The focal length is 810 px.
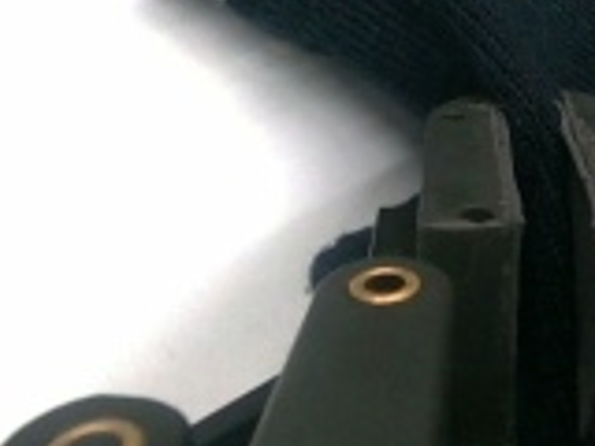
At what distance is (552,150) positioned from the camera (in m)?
0.112

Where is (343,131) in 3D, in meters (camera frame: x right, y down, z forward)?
(0.009, -0.016, 0.145)

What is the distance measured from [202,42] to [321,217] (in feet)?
0.126

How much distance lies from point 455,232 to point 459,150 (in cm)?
2.0

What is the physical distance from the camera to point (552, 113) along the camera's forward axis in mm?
117

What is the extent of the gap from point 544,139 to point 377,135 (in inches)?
1.48

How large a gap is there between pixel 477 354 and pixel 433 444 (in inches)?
1.14

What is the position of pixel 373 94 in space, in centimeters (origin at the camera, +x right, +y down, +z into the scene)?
(1.4, -2.3, 14.7)

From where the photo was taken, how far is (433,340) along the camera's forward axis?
71 millimetres

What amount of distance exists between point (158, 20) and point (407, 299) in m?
0.095

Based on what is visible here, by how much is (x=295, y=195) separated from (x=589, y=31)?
0.199ft

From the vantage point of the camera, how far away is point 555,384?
103mm

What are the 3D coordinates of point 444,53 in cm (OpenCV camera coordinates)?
(2.4, -2.7, 12.8)

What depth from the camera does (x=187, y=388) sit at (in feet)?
0.456

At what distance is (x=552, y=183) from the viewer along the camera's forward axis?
11.0 centimetres

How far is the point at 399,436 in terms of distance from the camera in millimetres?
60

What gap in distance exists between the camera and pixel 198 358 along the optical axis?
140 millimetres

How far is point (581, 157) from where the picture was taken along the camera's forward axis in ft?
0.317
